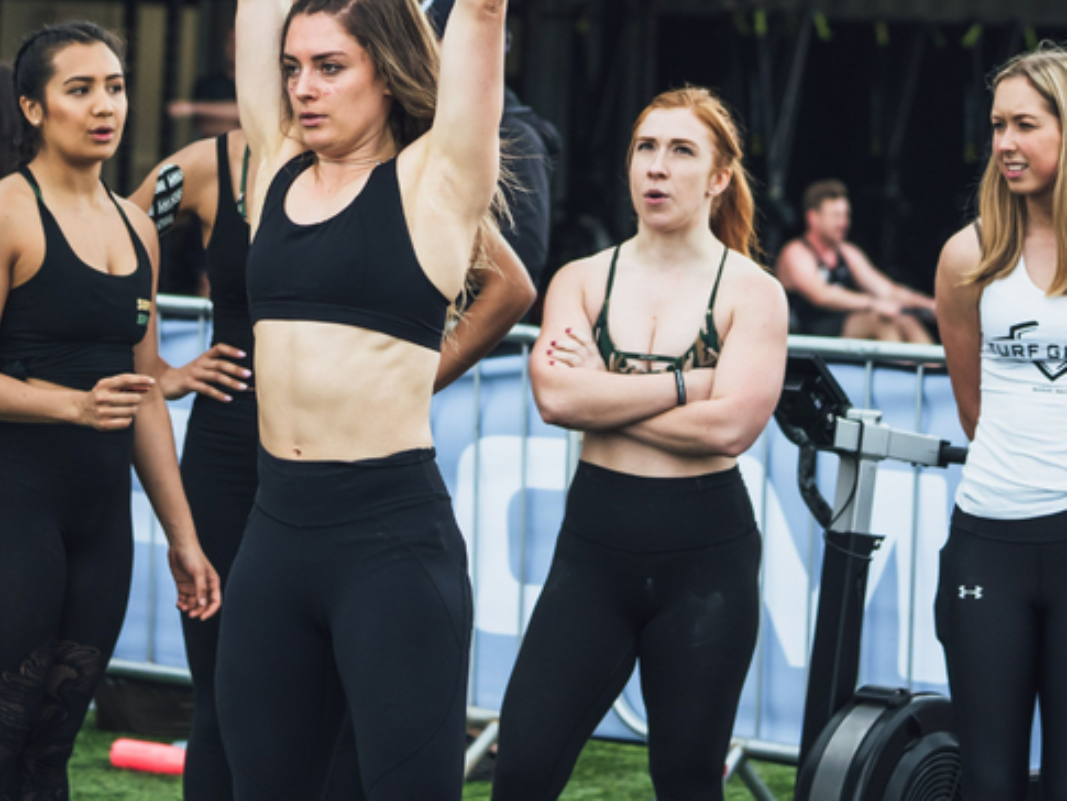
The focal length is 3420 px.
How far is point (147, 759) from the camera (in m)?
9.77
